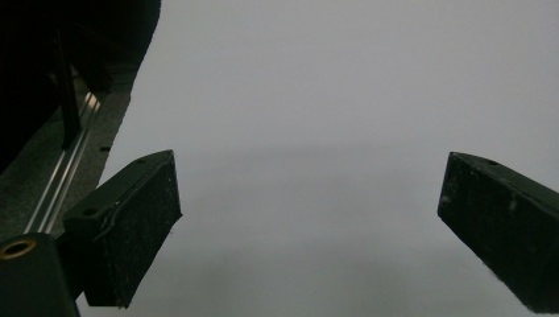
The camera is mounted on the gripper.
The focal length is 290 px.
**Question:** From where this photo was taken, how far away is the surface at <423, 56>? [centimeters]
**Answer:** It's about 27.0 centimeters away.

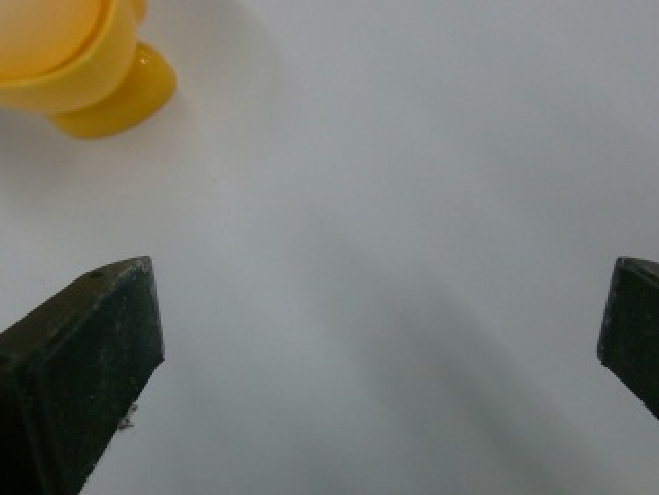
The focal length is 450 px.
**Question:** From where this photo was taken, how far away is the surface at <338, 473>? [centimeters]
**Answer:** It's about 13.2 centimeters away.

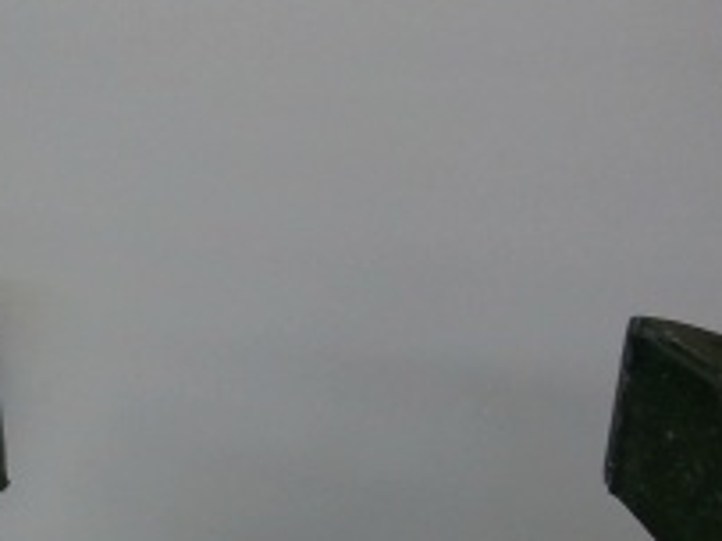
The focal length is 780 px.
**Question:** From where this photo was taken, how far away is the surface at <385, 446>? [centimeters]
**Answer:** It's about 14.3 centimeters away.

